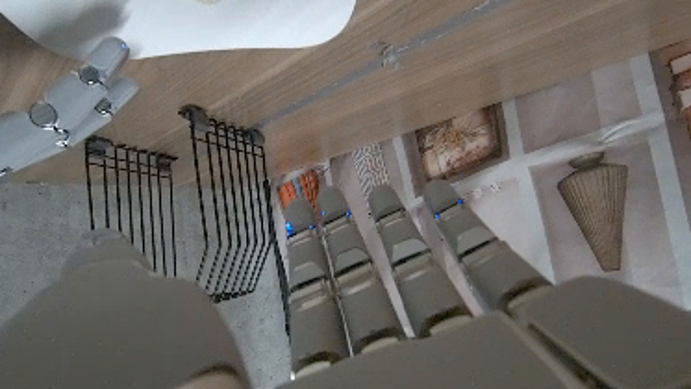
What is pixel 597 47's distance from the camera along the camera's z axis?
465mm

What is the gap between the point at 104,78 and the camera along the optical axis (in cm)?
24.0

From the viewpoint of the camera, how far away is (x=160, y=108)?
45.5cm

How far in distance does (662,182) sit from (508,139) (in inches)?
7.18

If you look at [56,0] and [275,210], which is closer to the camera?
[56,0]

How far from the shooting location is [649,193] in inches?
19.42

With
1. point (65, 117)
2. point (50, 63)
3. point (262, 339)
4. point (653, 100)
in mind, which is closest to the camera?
point (65, 117)

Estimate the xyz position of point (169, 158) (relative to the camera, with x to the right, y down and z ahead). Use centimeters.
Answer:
(-27.7, -5.0, 64.3)

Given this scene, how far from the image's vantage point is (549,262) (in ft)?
1.86

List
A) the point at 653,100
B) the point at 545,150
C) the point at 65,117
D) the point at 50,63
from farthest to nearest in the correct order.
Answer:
the point at 545,150, the point at 653,100, the point at 50,63, the point at 65,117

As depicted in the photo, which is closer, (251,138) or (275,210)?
(251,138)

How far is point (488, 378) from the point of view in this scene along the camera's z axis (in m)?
0.06

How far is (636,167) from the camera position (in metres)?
0.50

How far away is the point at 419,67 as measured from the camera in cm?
45.3

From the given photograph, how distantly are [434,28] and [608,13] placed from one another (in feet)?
0.53

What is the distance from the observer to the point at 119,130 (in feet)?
1.66

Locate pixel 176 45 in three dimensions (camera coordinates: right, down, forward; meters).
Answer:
(-0.122, -0.097, 0.304)

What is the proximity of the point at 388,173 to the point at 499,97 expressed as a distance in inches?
9.05

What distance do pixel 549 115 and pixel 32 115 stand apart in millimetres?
559

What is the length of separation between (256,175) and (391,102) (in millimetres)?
202

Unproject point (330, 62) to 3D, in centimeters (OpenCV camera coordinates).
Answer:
(-1.5, -11.4, 40.9)

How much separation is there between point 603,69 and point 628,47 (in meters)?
0.05

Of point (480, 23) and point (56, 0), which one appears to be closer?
point (56, 0)
